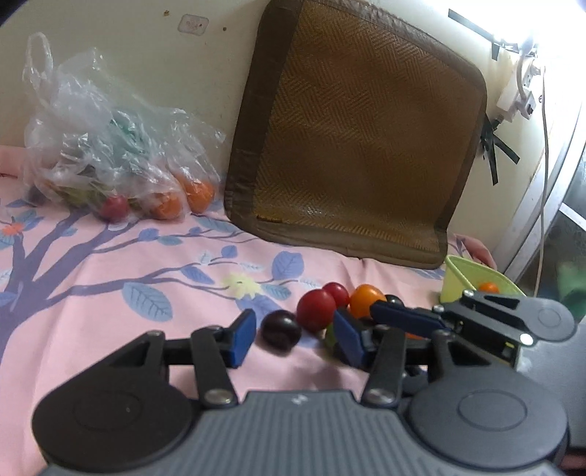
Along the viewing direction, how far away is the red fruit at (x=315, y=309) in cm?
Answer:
~18.9 centimeters
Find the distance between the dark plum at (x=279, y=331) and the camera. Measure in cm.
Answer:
~16.6 centimeters
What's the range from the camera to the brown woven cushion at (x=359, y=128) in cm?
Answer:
~33.1 centimeters
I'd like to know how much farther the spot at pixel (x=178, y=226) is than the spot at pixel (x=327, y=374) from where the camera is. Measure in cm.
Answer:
~9.7 centimeters
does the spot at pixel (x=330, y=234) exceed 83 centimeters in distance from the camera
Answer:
no
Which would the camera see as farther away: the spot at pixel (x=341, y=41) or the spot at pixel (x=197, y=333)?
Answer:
the spot at pixel (x=341, y=41)
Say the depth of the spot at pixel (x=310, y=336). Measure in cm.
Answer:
~18.9 centimeters
